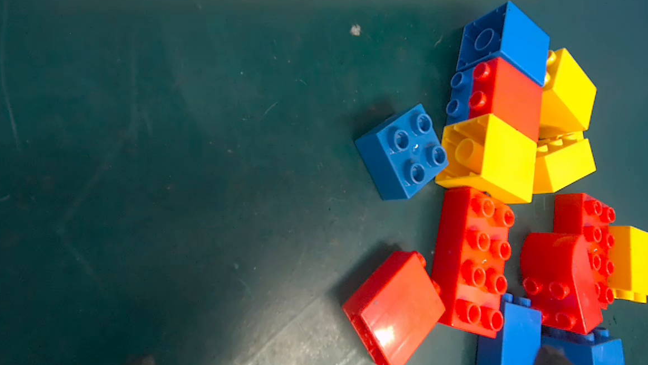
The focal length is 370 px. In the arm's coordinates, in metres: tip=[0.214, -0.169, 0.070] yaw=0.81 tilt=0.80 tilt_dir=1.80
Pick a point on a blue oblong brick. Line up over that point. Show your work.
Blue oblong brick: at (508, 350)
Going straight down, the gripper lands at: (259, 301)
Error right in the picture ≈ 0.130 m
Error up in the picture ≈ -0.034 m
Picture right, in the arm's axes = (cos(yaw), sin(yaw)) = (cos(0.81), sin(0.81)) = (0.689, 0.724)
Picture up, in the arm's axes = (-sin(yaw), cos(yaw)) = (-0.724, 0.689)
Move = error right × picture right + error up × picture up = 0.130 × (0.689, 0.724) + (-0.034) × (-0.724, 0.689) = (0.114, 0.071) m
Target = tip + move = (0.214, -0.169) + (0.114, 0.071) = (0.328, -0.098) m
Distance to move = √(0.114² + 0.071²) = 0.134 m
Lined up before moving (within 0.02 m)? 0.134 ≥ 0.02, so no
